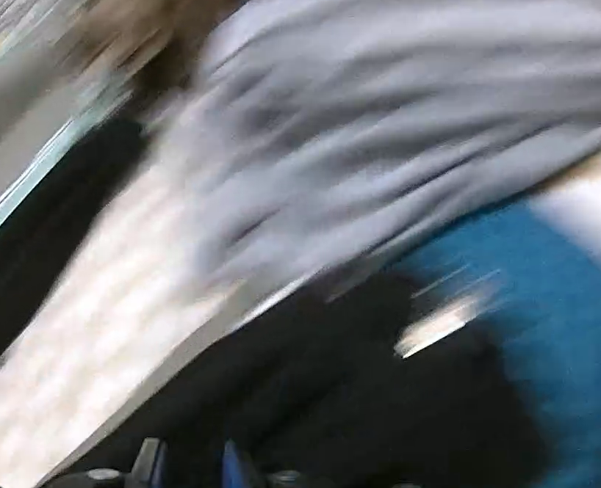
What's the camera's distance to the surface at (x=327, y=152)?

approx. 216 mm

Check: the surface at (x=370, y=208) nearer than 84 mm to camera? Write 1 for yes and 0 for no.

0

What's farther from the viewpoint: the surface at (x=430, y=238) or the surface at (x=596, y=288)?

the surface at (x=430, y=238)

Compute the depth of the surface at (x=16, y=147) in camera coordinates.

approx. 503 mm

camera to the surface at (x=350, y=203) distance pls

approx. 210 mm

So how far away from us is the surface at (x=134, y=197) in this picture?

approx. 325 mm

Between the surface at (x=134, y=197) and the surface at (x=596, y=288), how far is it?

approx. 258 mm

